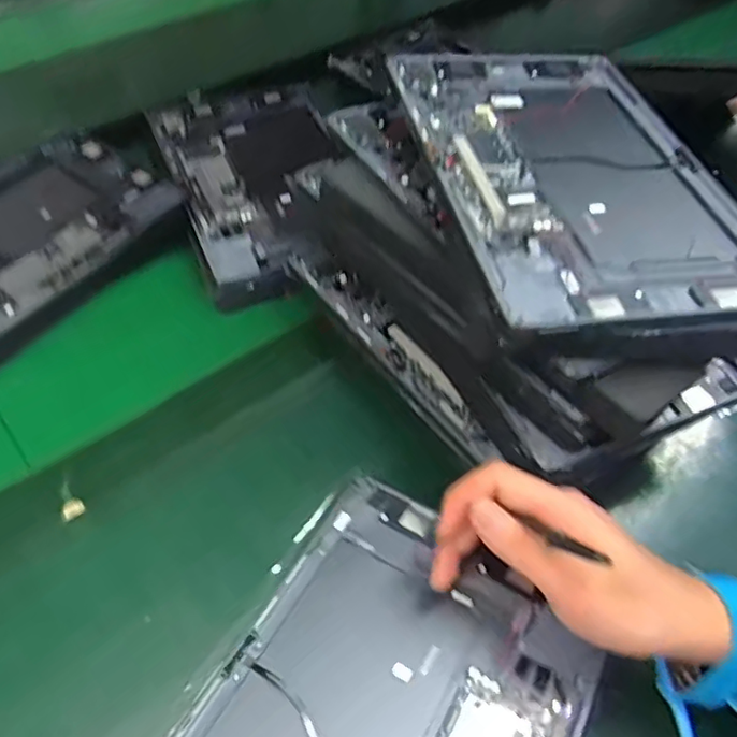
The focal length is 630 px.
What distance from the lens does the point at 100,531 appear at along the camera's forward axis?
0.39 metres

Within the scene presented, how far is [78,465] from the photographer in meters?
0.41

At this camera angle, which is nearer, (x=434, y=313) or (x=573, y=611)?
(x=573, y=611)

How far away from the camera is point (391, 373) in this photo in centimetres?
41.8

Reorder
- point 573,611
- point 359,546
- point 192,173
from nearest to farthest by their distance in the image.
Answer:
1. point 573,611
2. point 359,546
3. point 192,173

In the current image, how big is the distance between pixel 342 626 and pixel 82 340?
287 millimetres

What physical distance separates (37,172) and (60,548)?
13.84 inches

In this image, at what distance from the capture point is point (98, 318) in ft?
1.55

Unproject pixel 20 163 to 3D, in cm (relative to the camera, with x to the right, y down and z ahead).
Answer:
(-30.9, -18.1, 55.9)

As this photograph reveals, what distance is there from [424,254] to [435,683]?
0.24 m

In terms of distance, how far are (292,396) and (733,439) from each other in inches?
12.40

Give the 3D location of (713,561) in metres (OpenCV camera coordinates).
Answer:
(0.218, 0.122, 0.397)

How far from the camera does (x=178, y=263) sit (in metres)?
0.50

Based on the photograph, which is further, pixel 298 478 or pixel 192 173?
pixel 192 173

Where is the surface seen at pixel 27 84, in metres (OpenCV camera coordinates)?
(-0.540, -0.448, 1.001)

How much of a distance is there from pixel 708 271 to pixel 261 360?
299mm

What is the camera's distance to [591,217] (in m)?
0.35

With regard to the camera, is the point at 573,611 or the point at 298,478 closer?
the point at 573,611

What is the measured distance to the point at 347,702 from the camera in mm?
310

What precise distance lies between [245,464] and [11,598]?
0.519 feet

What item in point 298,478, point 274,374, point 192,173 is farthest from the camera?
point 192,173

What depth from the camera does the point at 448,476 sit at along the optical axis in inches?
15.64

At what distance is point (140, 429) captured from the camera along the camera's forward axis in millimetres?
440
